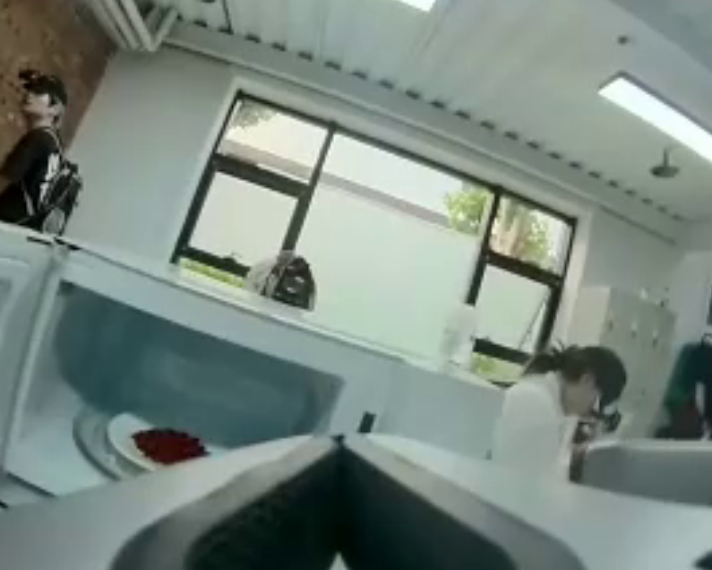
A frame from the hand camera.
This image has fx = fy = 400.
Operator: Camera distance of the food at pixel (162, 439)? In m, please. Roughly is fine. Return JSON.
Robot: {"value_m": 0.4}
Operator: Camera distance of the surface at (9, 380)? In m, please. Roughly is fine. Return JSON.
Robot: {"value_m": 0.3}
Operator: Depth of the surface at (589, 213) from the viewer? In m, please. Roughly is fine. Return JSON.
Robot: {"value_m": 3.2}
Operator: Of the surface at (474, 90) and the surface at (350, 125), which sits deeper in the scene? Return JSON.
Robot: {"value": "surface at (350, 125)"}
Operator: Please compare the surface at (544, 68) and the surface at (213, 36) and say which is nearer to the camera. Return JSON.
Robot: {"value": "surface at (544, 68)"}
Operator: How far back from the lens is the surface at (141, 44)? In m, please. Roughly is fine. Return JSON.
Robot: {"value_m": 2.5}
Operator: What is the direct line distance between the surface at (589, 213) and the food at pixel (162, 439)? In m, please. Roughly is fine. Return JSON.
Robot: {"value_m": 3.7}
